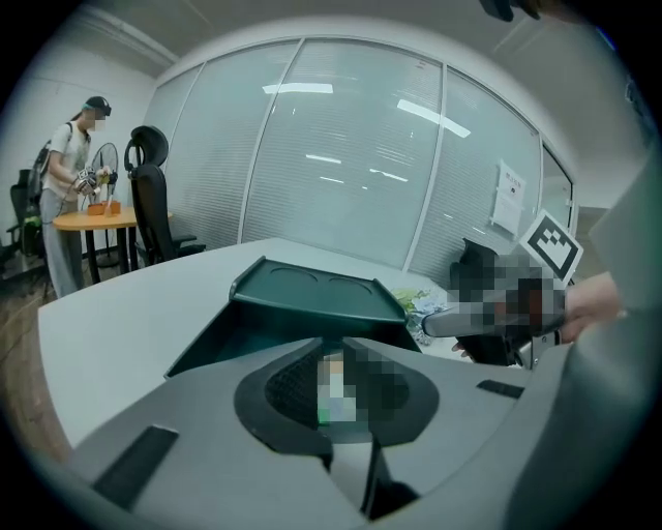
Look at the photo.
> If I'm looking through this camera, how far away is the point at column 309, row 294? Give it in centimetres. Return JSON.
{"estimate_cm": 23.3}
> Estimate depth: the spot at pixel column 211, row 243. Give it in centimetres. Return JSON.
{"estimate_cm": 111.0}
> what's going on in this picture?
a gripper is held over a white table with a dark green open container on it, in an office-like room with frosted glass panels and a person standing at a round wooden table in the background.
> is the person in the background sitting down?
no, they're standing
